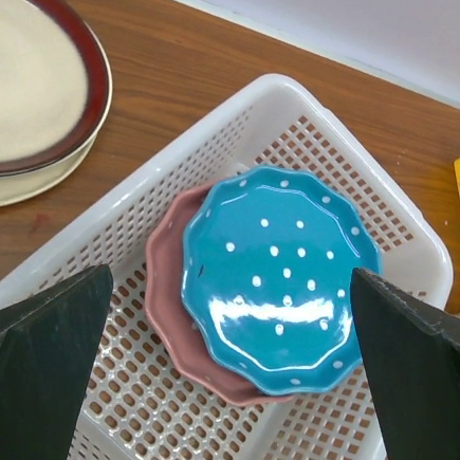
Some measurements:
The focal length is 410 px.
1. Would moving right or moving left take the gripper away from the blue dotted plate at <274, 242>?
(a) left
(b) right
a
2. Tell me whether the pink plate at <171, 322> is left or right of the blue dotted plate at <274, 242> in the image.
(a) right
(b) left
b
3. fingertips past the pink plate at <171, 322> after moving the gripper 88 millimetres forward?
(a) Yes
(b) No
a
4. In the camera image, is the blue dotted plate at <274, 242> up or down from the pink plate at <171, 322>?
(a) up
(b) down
a
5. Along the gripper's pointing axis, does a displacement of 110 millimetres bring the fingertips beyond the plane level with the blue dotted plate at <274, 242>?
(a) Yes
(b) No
b
